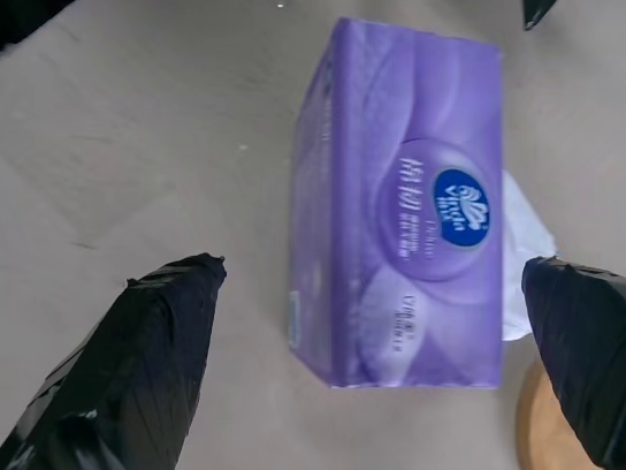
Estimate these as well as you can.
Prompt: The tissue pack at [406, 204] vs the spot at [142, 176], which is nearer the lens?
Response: The tissue pack at [406, 204] is the nearer one.

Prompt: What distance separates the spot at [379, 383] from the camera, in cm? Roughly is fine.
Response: About 14 centimeters from the camera.

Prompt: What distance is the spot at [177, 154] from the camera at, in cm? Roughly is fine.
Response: 23 centimeters from the camera.

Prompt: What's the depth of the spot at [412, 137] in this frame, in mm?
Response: It's 149 millimeters away.

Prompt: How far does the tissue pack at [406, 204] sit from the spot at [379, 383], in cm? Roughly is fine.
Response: My estimate is 6 centimeters.

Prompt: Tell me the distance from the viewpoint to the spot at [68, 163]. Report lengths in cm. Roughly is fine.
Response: Maybe 22 centimeters.

